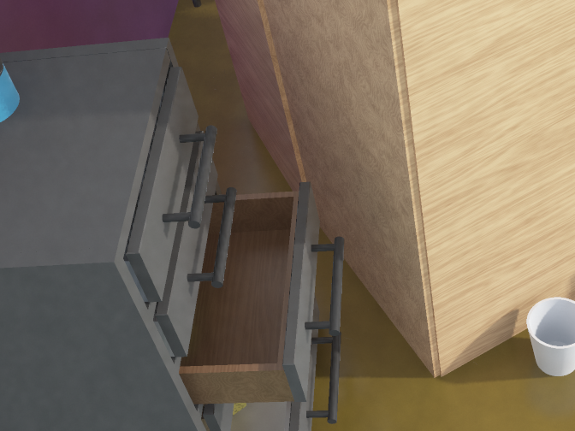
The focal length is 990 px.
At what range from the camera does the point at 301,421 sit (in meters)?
1.102

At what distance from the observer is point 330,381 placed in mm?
1154

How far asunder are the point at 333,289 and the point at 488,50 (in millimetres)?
298

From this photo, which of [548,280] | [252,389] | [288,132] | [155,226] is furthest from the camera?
[288,132]

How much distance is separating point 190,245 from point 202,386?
0.142m

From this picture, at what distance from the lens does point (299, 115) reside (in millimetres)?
1201

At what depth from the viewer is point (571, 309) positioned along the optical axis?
3.771 feet

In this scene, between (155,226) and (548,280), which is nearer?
(155,226)

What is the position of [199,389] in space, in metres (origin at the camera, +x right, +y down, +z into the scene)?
(-0.087, 0.173, 0.983)

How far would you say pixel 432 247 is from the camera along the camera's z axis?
1017 millimetres

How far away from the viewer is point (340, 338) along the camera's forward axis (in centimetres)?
119.4

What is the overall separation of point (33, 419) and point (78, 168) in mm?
288

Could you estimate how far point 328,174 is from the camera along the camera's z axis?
1.209 meters

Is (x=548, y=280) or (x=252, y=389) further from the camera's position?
(x=548, y=280)

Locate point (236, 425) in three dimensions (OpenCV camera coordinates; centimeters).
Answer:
(-6.1, 25.1, 118.1)

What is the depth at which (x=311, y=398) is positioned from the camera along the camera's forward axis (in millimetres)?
1170

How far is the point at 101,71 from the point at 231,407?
39.2cm
